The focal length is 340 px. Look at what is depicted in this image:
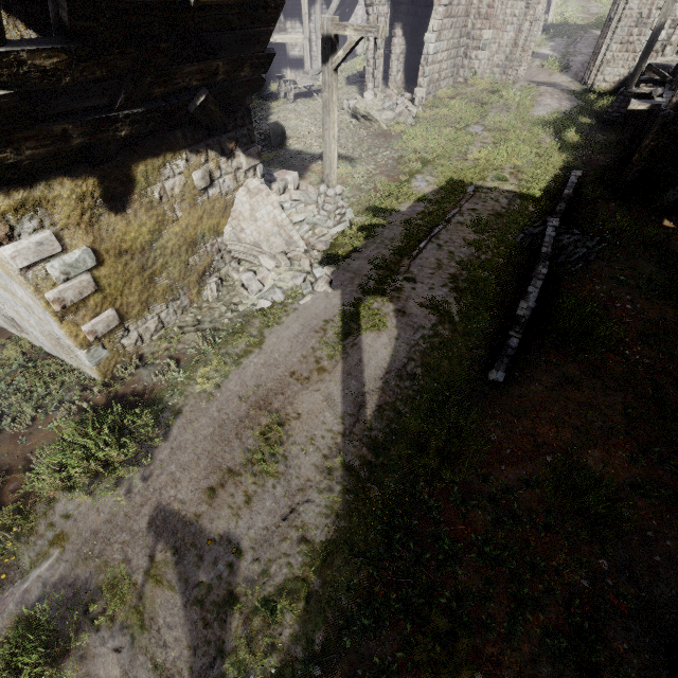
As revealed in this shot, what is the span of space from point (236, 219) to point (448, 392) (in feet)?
21.7

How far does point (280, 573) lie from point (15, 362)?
7.35 metres

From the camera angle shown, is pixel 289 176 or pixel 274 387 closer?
pixel 274 387

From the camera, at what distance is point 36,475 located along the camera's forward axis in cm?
574

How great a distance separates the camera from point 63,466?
18.0ft

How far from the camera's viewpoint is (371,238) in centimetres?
986

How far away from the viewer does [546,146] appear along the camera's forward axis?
13477mm

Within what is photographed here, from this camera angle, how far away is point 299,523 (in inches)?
196

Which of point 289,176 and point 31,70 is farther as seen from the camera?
point 289,176

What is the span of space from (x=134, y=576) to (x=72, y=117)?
635 centimetres

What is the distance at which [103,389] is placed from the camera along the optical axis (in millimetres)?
6879

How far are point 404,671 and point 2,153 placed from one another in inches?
316

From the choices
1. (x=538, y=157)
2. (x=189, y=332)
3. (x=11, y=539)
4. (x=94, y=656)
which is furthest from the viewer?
(x=538, y=157)

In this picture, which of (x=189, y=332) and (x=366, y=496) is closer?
(x=366, y=496)

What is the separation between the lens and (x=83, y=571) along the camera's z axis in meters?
4.66

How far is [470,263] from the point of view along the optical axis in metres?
8.91

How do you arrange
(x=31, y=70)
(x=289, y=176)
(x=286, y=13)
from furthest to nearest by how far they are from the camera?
1. (x=286, y=13)
2. (x=289, y=176)
3. (x=31, y=70)

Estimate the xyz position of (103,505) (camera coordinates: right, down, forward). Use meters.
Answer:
(-3.63, 2.57, 5.22)

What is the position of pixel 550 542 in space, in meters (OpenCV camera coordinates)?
(3.00, 2.90, 4.81)

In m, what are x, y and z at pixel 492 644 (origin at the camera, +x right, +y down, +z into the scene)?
(1.86, 3.72, 4.12)

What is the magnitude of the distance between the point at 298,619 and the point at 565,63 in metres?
29.7

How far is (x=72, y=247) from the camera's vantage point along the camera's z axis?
223 inches

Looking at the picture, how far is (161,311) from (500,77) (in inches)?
901
